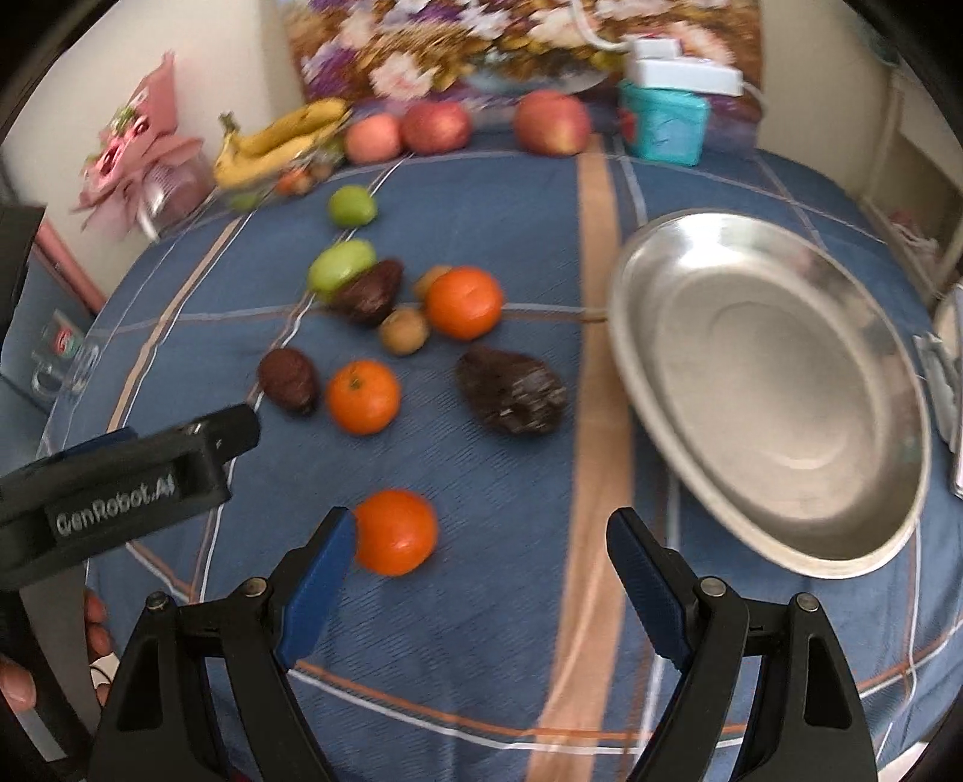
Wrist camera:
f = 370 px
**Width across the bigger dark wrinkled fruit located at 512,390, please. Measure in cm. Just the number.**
3.5

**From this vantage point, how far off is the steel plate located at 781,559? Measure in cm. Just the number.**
9.3

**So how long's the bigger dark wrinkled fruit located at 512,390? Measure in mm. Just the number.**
53

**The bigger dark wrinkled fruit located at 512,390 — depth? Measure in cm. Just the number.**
14.7

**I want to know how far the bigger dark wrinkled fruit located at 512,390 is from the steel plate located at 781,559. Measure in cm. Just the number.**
12.7

